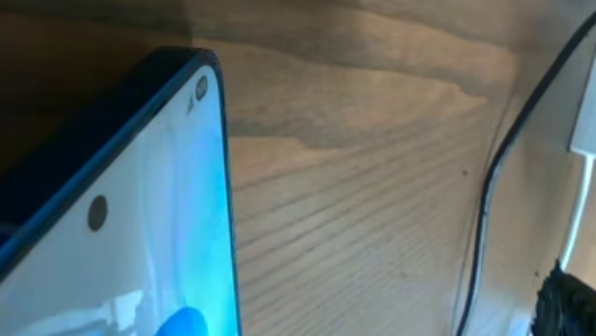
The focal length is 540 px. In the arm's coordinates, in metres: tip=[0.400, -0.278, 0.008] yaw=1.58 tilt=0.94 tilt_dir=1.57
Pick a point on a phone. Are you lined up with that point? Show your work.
Phone: pixel (88, 323)
Where the gripper would land if lowered vertically: (234, 240)
Offset right in the image ~ -0.039 m
Offset up in the image ~ 0.023 m (measured in the arm's xy plane; from this camera angle, the point appears below the landing spot)
Image right, in the arm's axes = (cos(yaw), sin(yaw)) = (cos(1.58), sin(1.58)) = (-0.009, 1.000)
Image up, in the arm's axes = (-sin(yaw), cos(yaw)) = (-1.000, -0.009)
Move = offset right * image right + offset up * image up = -0.039 * (-0.009, 1.000) + 0.023 * (-1.000, -0.009) = (-0.023, -0.039) m
Goal = tip + move = (0.400, -0.278) + (-0.023, -0.039) = (0.377, -0.317) m
Length of the move = sqrt((-0.023)**2 + (-0.039)**2) = 0.045 m
Lined up (within 0.02 m)? 0.045 >= 0.02, so no
